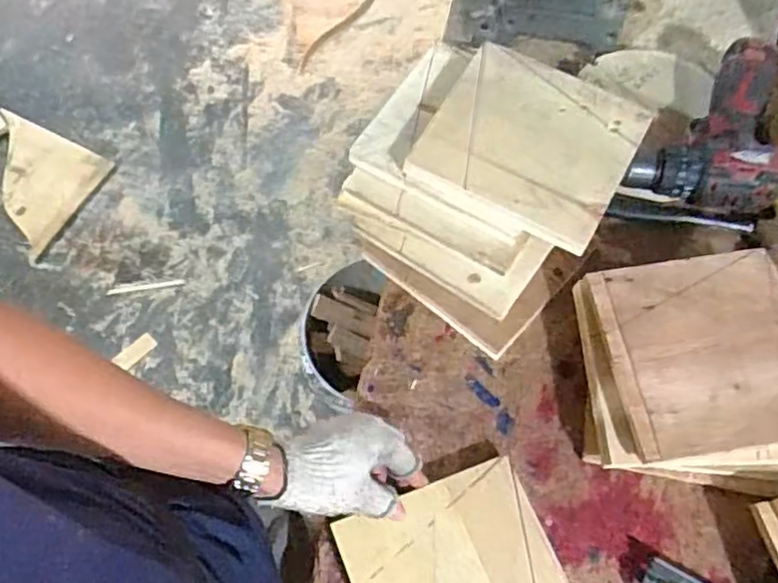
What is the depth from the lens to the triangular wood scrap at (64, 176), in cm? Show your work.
Opposite edges: (33, 122), (33, 262)
Physical size across the view: about 35.3 cm
Apparent size = 262 - 122 = 140 px
Focal length: about 670 px
Depth = focal length * physical size / apparent size = 670 * 35.3 / 140 = 168.9 cm
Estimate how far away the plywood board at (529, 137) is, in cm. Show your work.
Opposite edges: (437, 106), (618, 189)
Physical size across the view: about 18.0 cm
Apparent size = sqrt((618 - 437)^2 + (189 - 106)^2) = 199 px
Depth = focal length * physical size / apparent size = 670 * 18.0 / 199 = 60.6 cm
